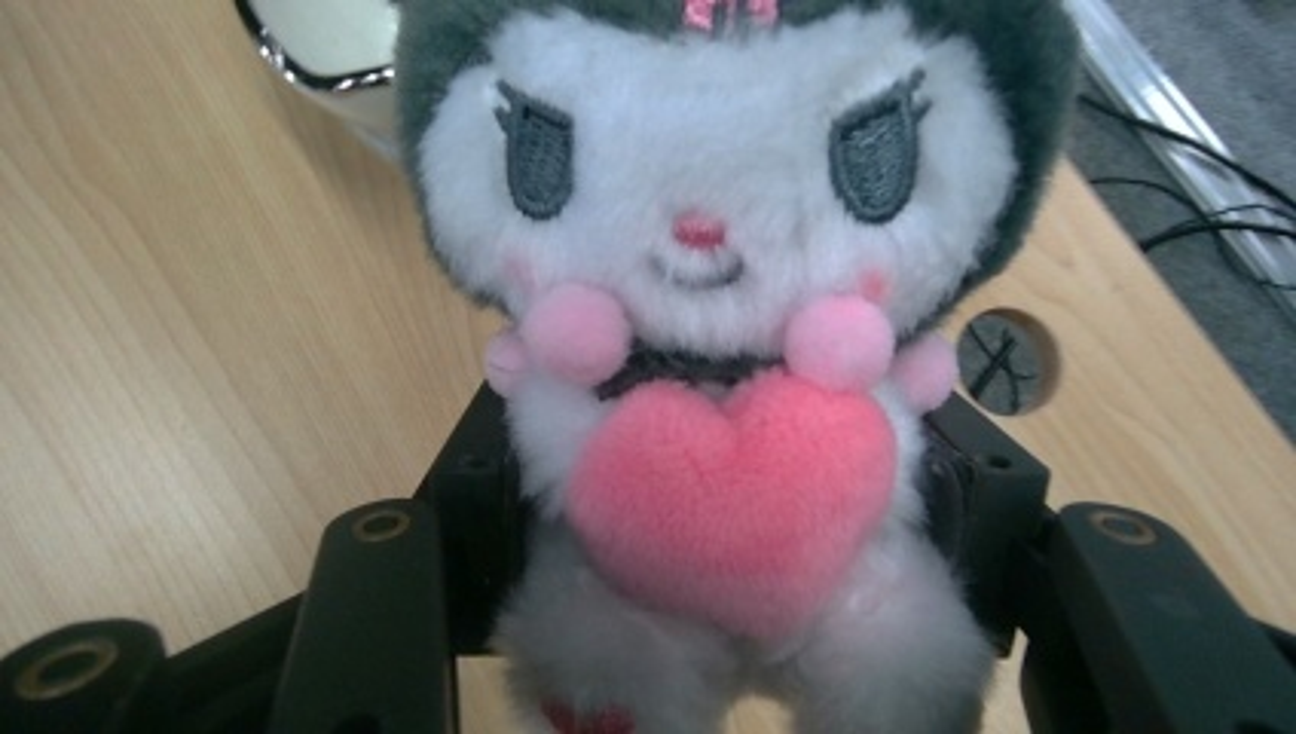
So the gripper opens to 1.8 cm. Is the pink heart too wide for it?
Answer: yes
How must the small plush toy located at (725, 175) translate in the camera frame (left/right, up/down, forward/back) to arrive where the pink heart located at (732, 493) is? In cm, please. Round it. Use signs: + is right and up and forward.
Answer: +0, -3, +0
